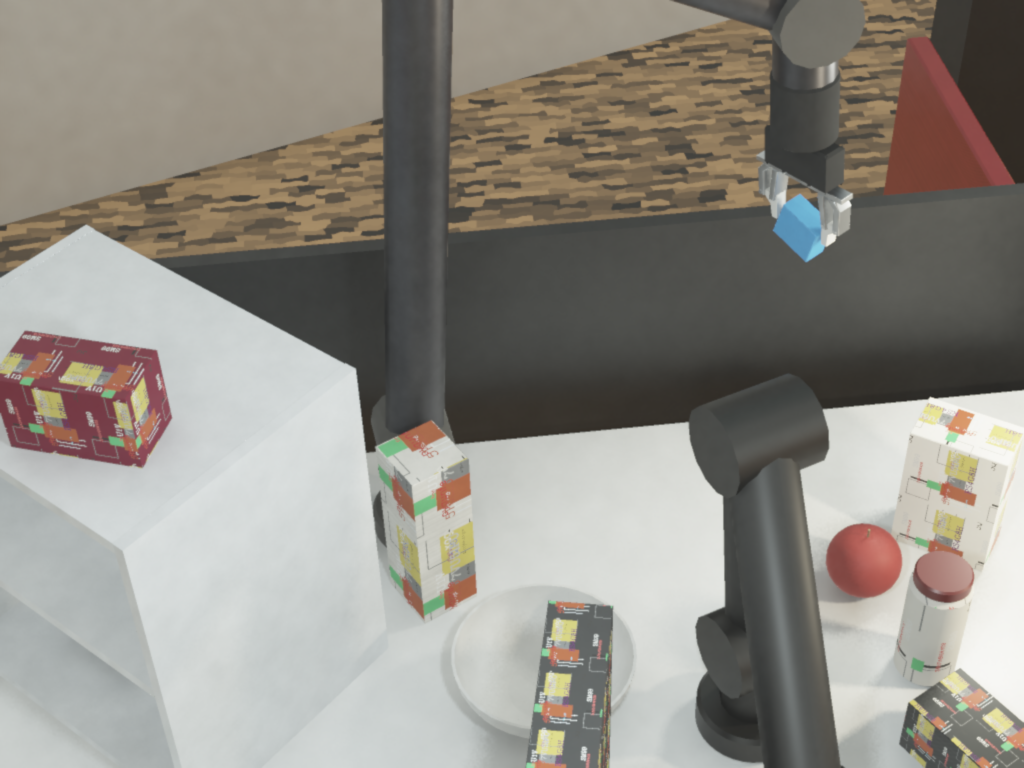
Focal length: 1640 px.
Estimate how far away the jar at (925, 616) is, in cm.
151.0
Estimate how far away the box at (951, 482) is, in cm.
162.5
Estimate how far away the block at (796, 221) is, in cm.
164.0
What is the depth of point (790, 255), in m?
1.85
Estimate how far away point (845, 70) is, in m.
4.18
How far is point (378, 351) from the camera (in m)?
1.88
